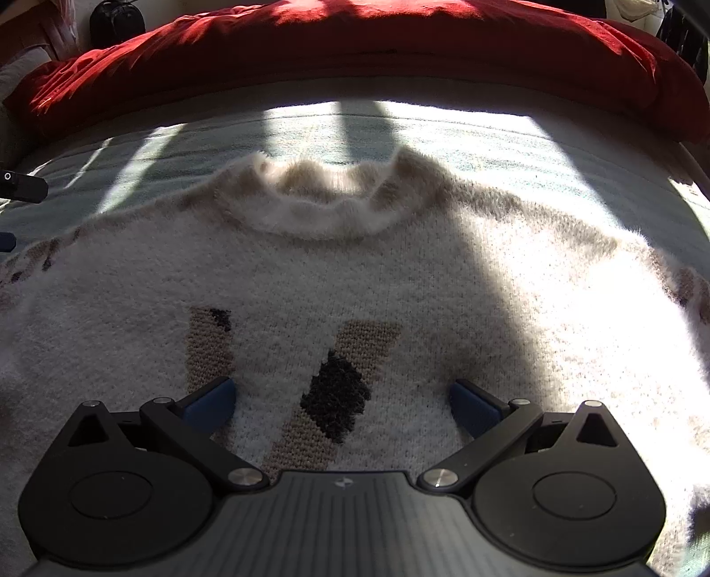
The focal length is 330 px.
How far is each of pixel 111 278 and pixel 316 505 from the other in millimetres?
223

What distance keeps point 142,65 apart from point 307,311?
0.622m

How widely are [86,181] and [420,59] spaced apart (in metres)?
0.502

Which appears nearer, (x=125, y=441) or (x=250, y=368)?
(x=125, y=441)

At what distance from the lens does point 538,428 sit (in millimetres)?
78

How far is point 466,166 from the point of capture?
0.249 m

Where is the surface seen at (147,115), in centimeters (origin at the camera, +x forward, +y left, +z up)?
(43.2, 34.4, 33.4)

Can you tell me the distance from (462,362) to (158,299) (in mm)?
171

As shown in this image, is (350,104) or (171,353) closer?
(171,353)

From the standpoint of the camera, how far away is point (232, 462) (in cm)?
6.3

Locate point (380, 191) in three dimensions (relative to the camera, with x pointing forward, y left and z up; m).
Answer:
(0.210, -0.024, 0.076)

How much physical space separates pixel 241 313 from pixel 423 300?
9.3cm

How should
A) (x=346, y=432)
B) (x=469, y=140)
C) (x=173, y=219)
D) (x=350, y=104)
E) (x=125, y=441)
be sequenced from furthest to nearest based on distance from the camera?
(x=350, y=104)
(x=469, y=140)
(x=173, y=219)
(x=346, y=432)
(x=125, y=441)

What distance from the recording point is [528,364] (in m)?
0.137

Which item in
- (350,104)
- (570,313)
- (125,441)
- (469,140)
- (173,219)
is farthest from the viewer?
(350,104)

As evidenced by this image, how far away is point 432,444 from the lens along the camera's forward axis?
12.2cm

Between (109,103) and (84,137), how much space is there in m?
0.092

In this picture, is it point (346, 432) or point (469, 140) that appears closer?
point (346, 432)

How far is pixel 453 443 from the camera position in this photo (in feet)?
0.397

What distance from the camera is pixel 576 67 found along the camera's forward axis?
32.4 centimetres

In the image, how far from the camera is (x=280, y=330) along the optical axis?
0.159m

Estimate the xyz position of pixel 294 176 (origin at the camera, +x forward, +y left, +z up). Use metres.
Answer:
(0.229, 0.036, 0.095)

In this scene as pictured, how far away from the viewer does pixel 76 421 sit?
0.214 feet
